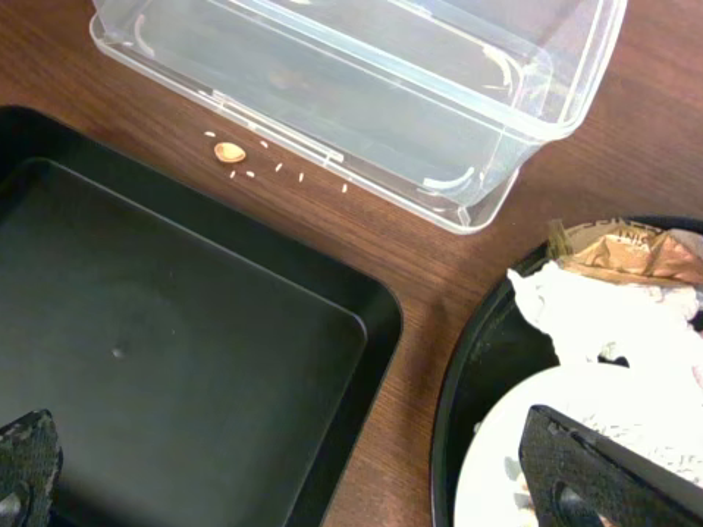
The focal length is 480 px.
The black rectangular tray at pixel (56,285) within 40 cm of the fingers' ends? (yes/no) yes
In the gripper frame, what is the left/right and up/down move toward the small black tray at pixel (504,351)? 12.8 cm right; 10.3 cm down
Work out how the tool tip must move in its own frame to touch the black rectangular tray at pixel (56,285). 14.1 cm left; 6.2 cm down; 17.6 cm forward
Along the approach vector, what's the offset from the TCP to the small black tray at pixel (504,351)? about 16.7 cm
